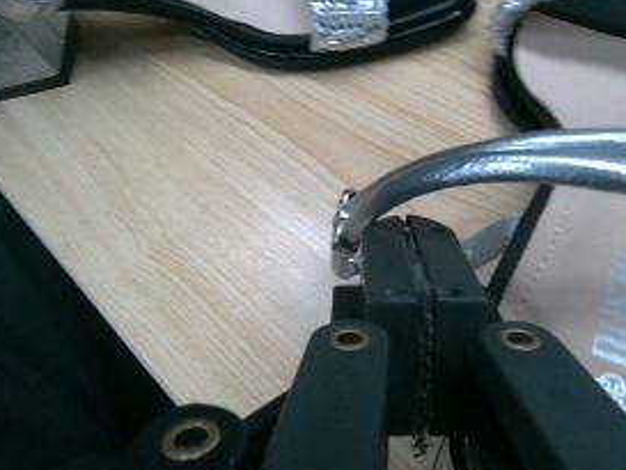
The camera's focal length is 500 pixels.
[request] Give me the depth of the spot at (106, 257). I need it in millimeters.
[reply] approx. 178 mm
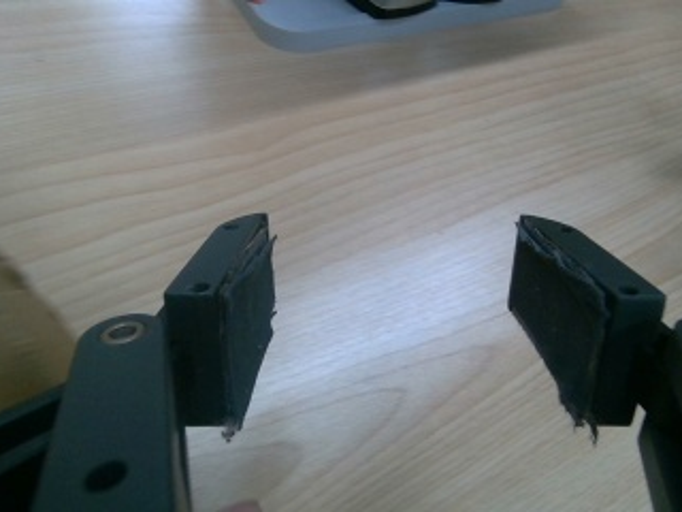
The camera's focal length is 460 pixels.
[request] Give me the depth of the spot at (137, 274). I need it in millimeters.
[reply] approx. 169 mm
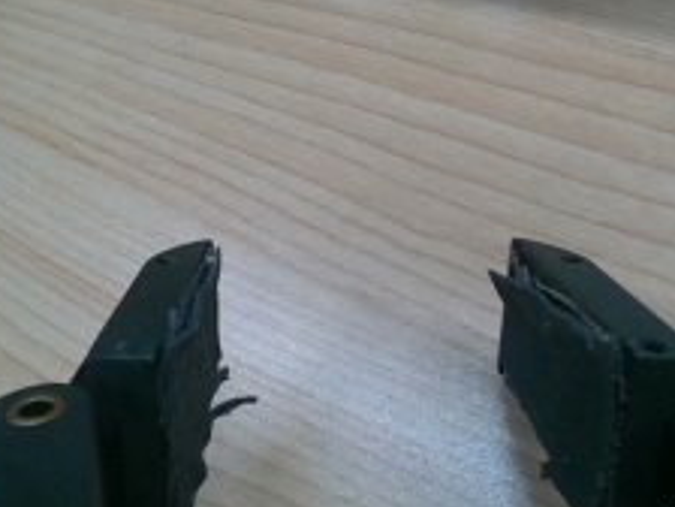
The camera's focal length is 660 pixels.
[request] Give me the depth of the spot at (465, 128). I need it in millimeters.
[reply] approx. 151 mm
